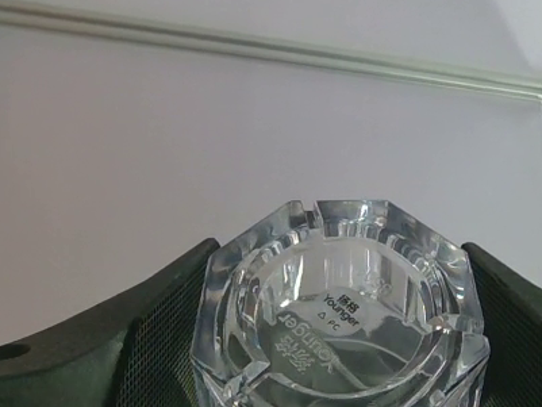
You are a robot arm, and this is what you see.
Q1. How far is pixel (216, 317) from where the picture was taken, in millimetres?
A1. Roughly 105 millimetres.

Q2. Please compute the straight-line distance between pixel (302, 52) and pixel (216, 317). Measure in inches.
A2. I'd say 30 inches.

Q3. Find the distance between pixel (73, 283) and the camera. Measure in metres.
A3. Looks like 0.75 metres.

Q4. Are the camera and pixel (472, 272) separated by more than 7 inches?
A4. No.

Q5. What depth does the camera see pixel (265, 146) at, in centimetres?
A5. I'd estimate 80 centimetres.

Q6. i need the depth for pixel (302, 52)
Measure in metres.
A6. Roughly 0.81 metres.

